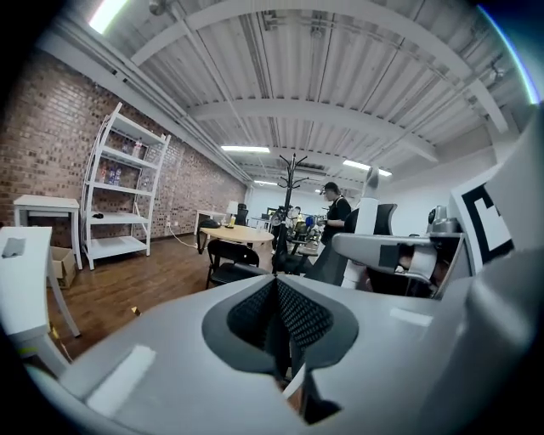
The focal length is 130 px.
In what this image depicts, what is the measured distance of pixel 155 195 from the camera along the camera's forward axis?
2.01m

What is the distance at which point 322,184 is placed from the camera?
15.914ft

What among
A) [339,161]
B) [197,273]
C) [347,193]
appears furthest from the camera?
[347,193]

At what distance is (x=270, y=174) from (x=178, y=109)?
3.79m

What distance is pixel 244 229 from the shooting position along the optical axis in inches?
72.71

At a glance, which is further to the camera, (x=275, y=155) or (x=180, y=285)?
(x=275, y=155)

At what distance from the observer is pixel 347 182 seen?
181.59 inches

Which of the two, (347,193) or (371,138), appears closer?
(371,138)

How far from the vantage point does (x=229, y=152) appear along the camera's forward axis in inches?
153.96

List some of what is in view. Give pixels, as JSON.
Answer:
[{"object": "handle", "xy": [369, 209]}]

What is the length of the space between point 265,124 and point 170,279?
3.27 metres

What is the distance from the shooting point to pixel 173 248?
2.11 meters

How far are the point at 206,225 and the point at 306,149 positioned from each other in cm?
317.2

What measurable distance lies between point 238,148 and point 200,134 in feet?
3.18

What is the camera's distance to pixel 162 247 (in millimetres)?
1975

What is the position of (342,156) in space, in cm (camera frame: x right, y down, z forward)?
(196.6, -160.6, 316.3)

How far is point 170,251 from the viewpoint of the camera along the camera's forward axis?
6.313 feet

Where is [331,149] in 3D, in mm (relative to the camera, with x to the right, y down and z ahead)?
(1551, -1683, 2992)
